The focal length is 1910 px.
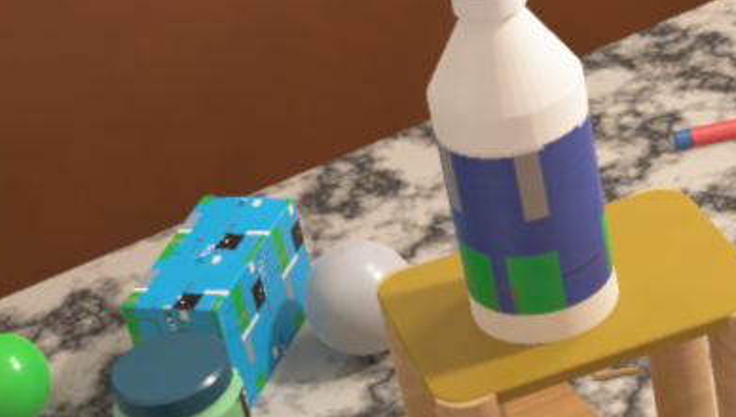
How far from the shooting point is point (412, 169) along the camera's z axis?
1.29m

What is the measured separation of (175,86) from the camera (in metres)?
1.38

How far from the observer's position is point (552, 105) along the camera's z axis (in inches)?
30.43

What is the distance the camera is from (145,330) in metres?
1.08

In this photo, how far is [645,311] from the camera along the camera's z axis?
2.727 ft

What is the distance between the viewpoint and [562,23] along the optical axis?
4.937ft

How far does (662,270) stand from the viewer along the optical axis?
856mm

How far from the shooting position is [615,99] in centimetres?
131.7

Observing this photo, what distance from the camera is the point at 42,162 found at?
1.35 metres
